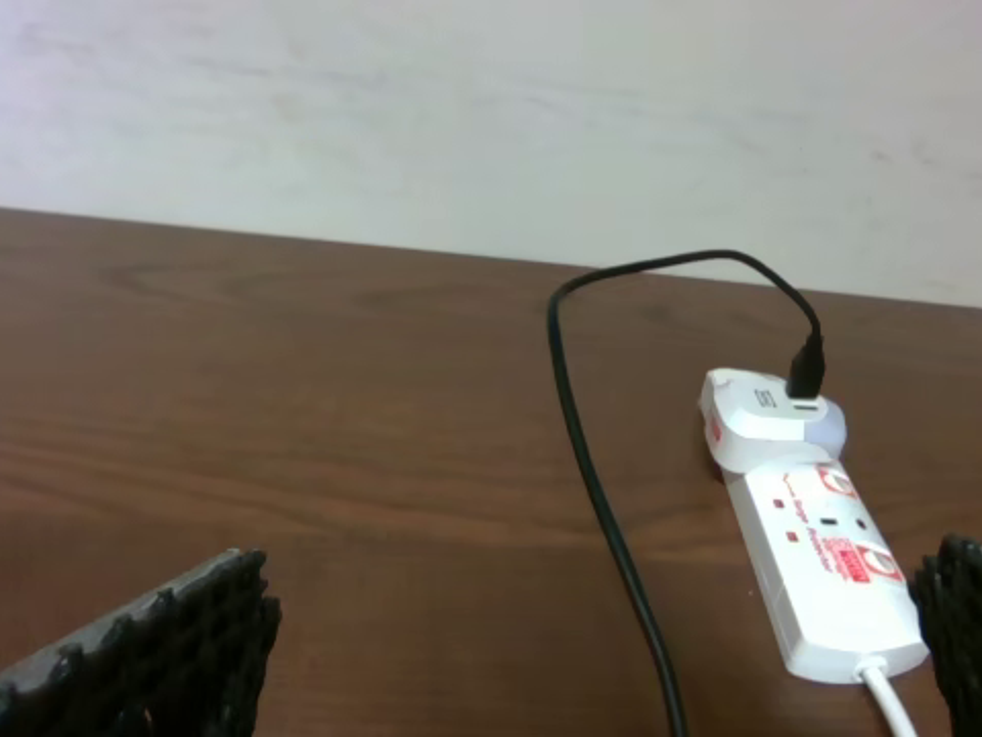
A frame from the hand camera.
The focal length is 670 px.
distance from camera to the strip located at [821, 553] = 30.8 cm.
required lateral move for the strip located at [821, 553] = Right.
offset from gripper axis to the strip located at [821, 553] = Right 11.3 cm, then down 13.7 cm.
